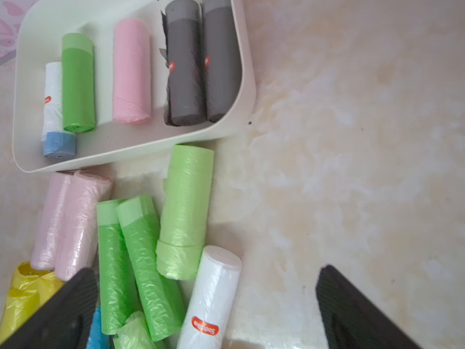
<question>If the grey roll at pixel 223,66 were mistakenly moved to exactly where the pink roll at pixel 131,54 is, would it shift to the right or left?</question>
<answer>Left</answer>
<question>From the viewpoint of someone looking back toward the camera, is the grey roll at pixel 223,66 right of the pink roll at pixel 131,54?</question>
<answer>No</answer>
